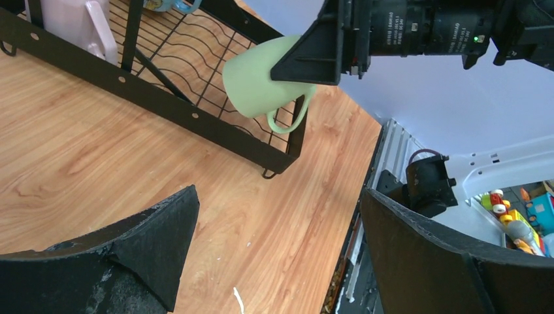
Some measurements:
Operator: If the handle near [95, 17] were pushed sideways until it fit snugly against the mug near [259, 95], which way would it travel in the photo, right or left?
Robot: right
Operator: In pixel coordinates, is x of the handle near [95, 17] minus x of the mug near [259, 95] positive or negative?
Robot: negative
